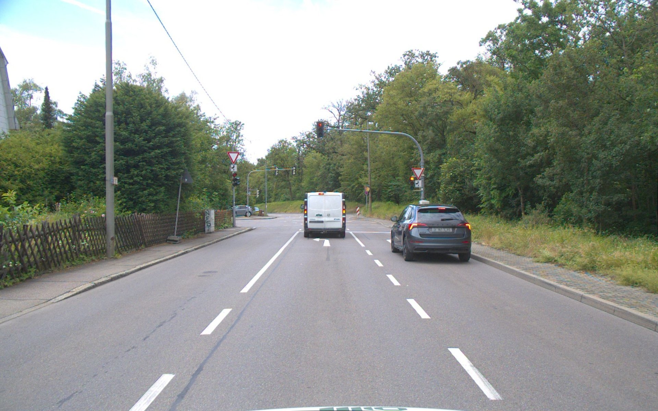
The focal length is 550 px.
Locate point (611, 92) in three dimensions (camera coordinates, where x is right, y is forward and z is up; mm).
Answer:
(12023, 24009, 4552)

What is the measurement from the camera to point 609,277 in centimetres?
1037

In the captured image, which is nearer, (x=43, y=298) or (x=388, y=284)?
(x=43, y=298)

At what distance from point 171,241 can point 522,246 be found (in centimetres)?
1233

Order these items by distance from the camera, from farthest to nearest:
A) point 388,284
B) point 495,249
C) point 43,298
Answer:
point 495,249, point 388,284, point 43,298

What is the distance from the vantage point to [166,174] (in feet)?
64.1

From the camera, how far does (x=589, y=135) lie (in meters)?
21.4

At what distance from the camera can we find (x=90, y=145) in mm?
19048

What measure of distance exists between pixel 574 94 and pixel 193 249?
16629 millimetres

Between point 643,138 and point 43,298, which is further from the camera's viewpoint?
point 643,138

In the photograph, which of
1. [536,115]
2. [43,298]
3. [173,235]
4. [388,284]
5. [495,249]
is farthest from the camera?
[536,115]

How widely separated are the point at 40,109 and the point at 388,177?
48756 mm

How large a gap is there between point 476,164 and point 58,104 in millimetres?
61737

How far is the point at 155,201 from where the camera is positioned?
19068 mm

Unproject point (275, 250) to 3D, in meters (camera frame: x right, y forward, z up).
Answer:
(-1.95, 18.26, -1.53)

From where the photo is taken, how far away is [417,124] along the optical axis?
50.5 meters

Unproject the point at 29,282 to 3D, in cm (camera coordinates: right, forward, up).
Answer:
(-588, 1068, -147)

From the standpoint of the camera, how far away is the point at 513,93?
97.5 feet

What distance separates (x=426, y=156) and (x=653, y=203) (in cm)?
1951

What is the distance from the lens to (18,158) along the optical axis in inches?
725

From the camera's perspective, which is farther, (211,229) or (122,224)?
(211,229)

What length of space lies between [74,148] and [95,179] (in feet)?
4.63

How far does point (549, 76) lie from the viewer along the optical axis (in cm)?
2409
